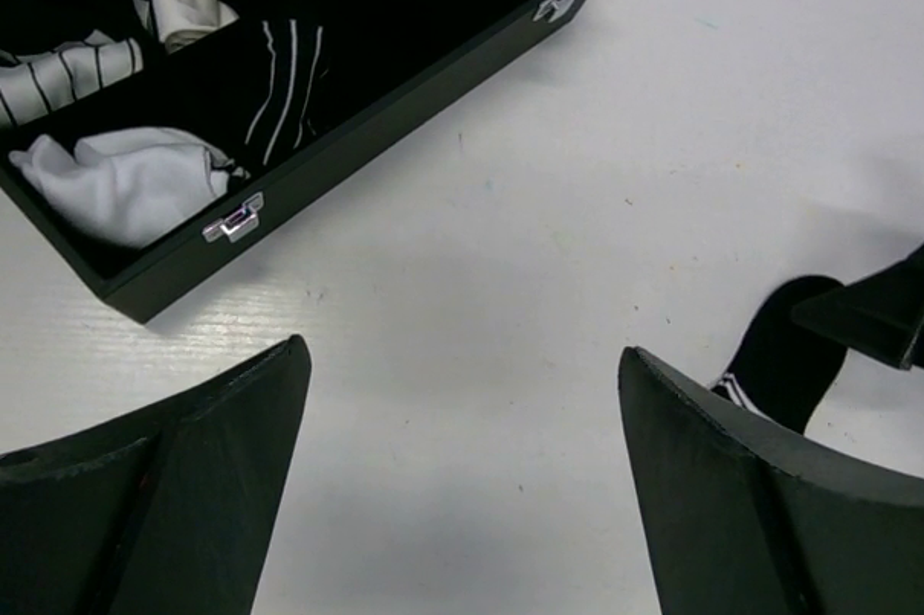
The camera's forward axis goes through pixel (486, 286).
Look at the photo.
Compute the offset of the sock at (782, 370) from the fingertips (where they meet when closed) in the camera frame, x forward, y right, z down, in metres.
(0.286, 0.223, 0.044)
